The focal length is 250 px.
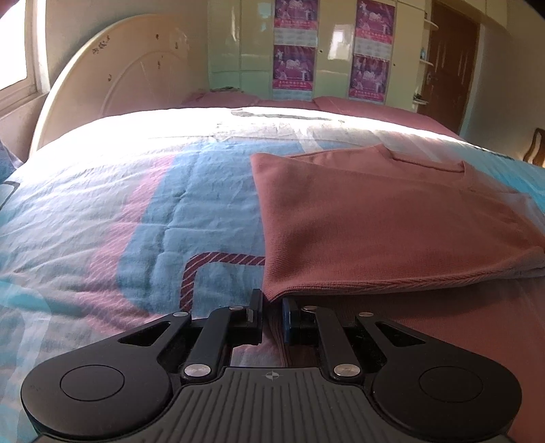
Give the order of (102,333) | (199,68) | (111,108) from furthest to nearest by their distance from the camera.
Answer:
(199,68) → (111,108) → (102,333)

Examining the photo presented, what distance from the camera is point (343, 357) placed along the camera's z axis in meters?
0.066

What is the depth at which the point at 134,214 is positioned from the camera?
218mm

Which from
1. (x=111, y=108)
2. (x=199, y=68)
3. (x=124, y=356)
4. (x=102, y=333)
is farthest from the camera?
(x=199, y=68)

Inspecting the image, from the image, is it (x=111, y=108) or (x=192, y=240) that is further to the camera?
(x=111, y=108)

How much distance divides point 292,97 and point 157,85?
4.634 feet

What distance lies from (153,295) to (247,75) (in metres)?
2.309

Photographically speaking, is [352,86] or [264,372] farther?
[352,86]

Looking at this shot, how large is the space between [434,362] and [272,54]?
7.857 ft

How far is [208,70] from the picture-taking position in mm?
1846

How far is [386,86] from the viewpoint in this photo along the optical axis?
76.68 inches

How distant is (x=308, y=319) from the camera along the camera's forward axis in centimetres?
9.7

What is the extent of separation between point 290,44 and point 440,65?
1.895 meters

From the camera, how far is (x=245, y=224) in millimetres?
211

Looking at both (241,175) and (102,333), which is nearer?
(102,333)

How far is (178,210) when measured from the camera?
0.734ft

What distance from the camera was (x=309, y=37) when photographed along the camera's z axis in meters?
1.671

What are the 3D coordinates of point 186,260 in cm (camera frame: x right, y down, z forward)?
(-6.5, 1.5, 18.0)

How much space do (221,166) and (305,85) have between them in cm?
216.5

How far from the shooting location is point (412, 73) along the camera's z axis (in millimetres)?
1825

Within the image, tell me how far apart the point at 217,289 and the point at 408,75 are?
2715mm

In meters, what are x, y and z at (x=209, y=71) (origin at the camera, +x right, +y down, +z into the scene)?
(-0.570, -1.515, 1.855)

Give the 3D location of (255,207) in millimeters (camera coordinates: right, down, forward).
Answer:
(-16, -30, 229)
